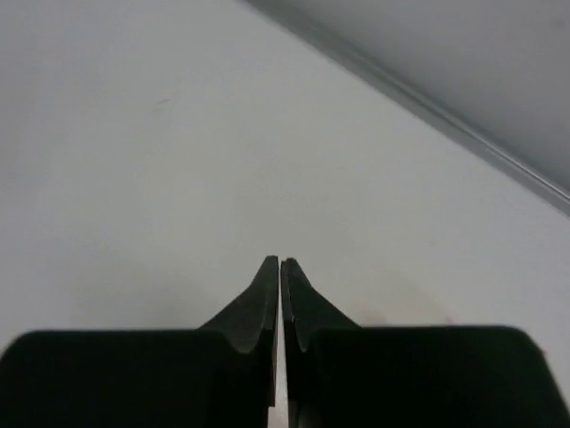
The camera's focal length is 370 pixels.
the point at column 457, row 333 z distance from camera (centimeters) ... 3.4
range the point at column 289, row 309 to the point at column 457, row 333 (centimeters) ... 6.4
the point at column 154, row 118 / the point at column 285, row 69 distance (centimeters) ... 19.1
